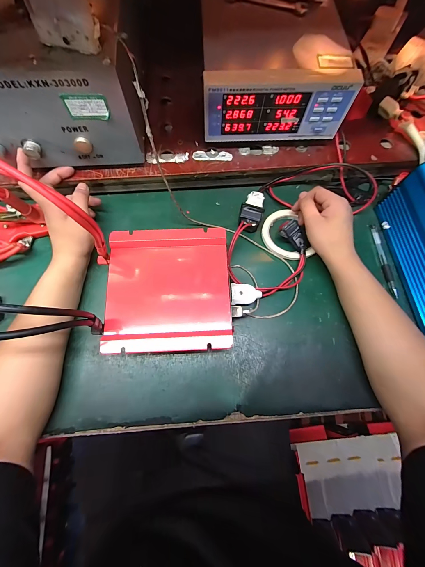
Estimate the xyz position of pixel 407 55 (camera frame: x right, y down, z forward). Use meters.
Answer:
(0.373, -0.435, 0.461)

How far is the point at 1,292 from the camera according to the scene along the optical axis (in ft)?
1.284

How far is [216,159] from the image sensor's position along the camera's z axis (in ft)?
1.323

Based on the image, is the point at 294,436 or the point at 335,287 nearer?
the point at 335,287

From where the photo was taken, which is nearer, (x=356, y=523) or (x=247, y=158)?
(x=247, y=158)

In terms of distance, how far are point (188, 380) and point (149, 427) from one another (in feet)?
0.268

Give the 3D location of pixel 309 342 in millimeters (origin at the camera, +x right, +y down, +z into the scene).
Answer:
(150, 91, 372)

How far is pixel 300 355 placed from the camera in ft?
1.205

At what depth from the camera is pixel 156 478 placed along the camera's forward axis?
0.460 m

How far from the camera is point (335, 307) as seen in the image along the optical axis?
386 mm

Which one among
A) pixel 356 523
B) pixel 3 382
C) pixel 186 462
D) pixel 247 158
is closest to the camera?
pixel 3 382

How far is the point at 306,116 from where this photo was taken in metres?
0.358

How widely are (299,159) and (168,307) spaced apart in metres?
0.327

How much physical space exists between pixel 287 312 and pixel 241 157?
27.1 centimetres

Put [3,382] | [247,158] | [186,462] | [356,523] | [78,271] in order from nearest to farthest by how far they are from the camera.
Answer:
[3,382] < [78,271] < [247,158] < [186,462] < [356,523]

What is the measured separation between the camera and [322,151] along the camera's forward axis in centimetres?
41.4

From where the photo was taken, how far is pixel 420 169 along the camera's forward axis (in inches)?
13.87

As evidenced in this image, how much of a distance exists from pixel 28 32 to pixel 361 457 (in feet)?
3.674

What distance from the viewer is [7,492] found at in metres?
0.233

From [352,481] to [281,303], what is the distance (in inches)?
27.87

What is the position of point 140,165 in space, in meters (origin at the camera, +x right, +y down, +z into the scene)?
(-0.119, -0.196, 0.399)

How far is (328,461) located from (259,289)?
0.709 m

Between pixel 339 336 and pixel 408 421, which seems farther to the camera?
pixel 339 336
